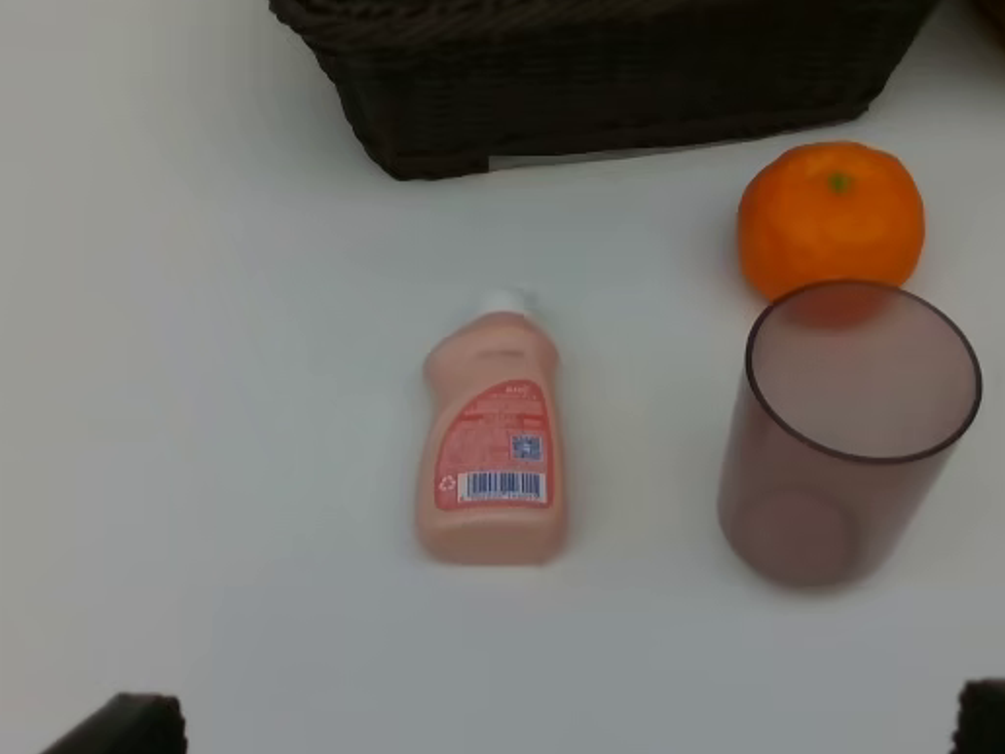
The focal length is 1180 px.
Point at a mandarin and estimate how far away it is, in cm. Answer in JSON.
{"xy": [830, 219], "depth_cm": 46.1}
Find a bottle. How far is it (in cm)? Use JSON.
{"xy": [489, 460], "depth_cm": 41.9}
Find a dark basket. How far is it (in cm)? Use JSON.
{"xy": [583, 80], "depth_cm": 50.1}
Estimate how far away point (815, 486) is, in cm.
36.3
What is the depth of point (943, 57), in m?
0.599
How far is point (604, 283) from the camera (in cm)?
51.0
